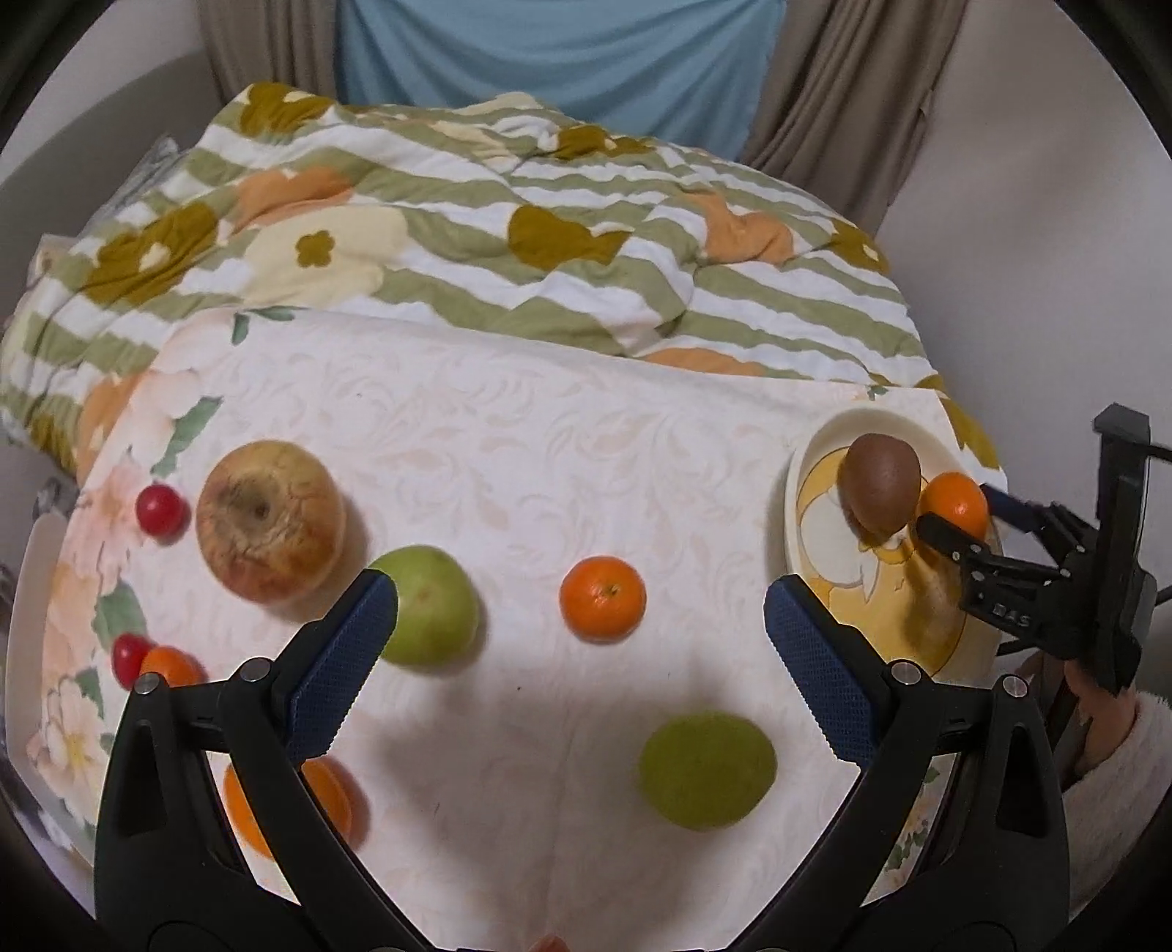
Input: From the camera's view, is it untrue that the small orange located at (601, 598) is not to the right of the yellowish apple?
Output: Yes.
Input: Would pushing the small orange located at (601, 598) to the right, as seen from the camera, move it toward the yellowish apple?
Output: No.
